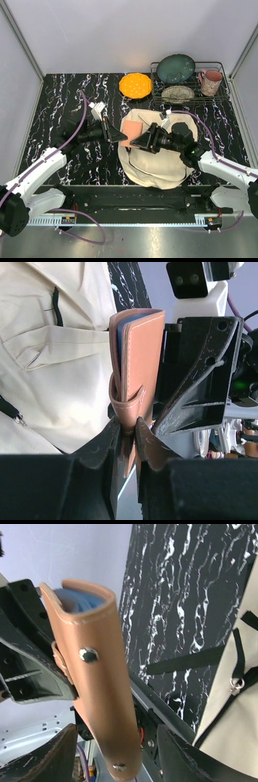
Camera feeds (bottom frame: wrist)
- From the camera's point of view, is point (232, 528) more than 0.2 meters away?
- Yes
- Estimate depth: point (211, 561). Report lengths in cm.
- Around 31.9 centimeters
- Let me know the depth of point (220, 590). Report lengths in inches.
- Around 11.9 inches
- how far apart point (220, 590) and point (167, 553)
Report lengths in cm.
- Around 17.2 centimeters
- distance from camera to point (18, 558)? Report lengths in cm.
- Around 58.1 centimeters
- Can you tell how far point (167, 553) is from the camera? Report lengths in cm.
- Around 42.8 centimeters
